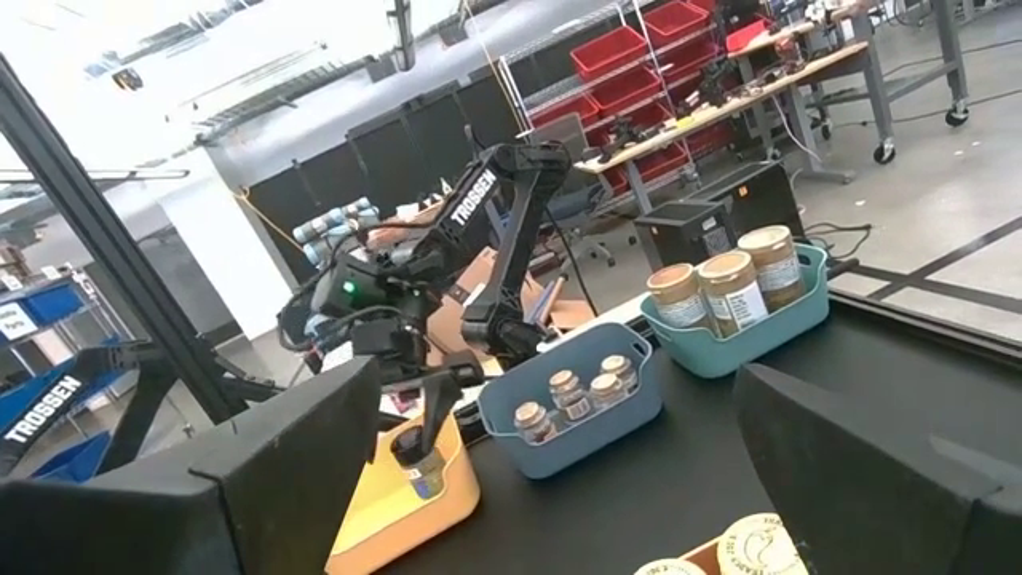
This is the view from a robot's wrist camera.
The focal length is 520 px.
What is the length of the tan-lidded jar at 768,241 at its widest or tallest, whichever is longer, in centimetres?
9 cm.
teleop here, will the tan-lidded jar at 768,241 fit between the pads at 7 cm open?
Yes.
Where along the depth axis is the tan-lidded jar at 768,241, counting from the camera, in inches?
24 in.
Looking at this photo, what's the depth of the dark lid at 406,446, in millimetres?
547 mm.
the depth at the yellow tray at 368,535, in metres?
0.53 m.
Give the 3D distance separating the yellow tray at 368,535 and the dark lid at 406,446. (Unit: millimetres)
98 mm.
